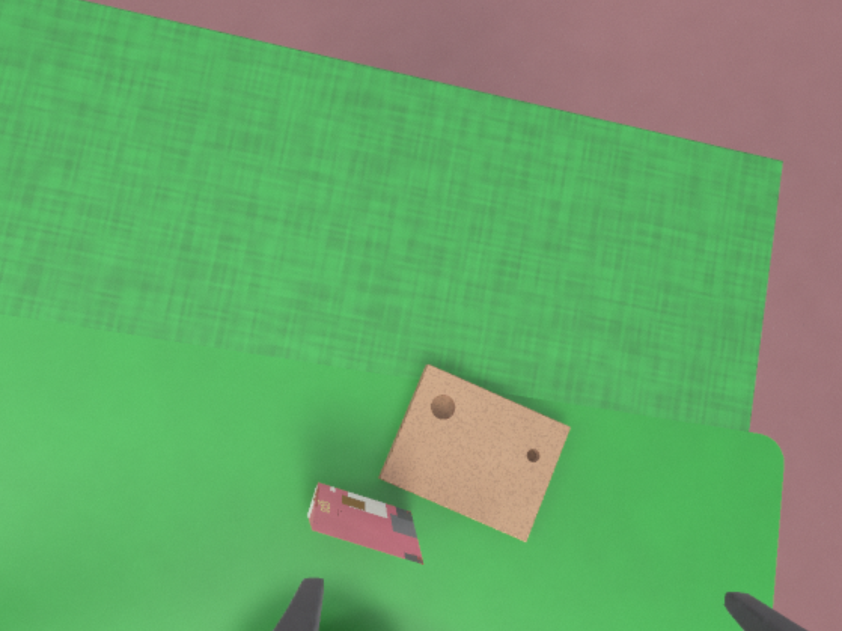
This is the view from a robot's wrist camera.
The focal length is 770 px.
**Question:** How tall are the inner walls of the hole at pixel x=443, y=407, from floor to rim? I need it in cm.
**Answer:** 0.8 cm

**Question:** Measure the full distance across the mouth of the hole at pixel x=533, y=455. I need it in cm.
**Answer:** 0.8 cm

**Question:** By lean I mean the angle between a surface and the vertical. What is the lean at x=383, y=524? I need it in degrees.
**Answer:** 15°

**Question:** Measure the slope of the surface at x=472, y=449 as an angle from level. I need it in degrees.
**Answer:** 0°

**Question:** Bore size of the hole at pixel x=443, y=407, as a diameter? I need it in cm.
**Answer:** 1.5 cm

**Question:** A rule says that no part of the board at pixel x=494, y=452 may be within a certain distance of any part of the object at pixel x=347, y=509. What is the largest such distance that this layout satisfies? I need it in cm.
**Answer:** 1.1 cm

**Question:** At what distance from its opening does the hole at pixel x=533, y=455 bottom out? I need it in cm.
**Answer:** 0.7 cm

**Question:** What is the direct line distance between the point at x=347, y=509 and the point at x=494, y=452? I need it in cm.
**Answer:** 9.9 cm

